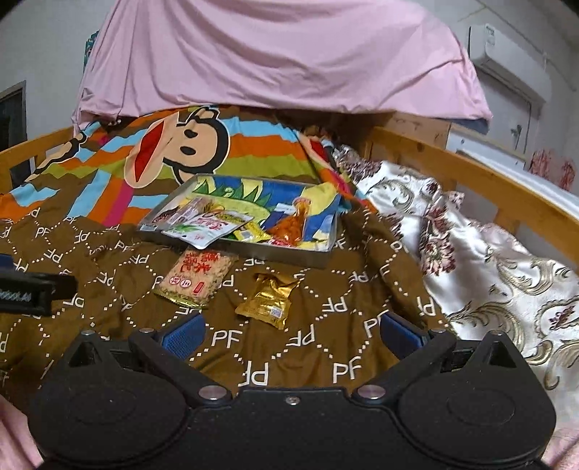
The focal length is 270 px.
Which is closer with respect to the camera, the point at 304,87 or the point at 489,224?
the point at 489,224

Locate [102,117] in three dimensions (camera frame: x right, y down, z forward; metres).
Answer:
(-0.712, -0.491, 0.733)

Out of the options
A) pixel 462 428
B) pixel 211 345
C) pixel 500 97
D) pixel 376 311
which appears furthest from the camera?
pixel 500 97

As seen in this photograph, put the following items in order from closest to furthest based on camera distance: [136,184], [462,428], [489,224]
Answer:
[462,428] → [489,224] → [136,184]

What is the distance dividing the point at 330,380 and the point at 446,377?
198mm

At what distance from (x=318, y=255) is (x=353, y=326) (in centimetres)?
14.0

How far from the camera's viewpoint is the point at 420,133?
0.63 meters

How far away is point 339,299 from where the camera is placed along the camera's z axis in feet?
1.15

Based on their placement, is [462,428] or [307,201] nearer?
[462,428]

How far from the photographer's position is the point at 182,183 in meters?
0.59

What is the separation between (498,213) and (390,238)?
22.7 centimetres

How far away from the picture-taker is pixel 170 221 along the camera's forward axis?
0.46 metres

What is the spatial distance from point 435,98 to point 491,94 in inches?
41.17

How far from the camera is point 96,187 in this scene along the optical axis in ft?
1.63

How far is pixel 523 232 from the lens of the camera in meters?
0.33

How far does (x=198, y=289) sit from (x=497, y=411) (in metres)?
0.34

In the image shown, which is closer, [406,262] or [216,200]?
[406,262]

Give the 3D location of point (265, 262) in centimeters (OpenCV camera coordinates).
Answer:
(-4.3, 2.1, 42.2)

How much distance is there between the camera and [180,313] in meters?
0.31

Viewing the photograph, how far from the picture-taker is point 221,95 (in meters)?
0.79

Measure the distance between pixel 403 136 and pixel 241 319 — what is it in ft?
2.12

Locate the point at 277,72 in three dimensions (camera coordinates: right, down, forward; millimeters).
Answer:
(-51, -577, 748)

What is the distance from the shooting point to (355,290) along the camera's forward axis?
34.9 centimetres
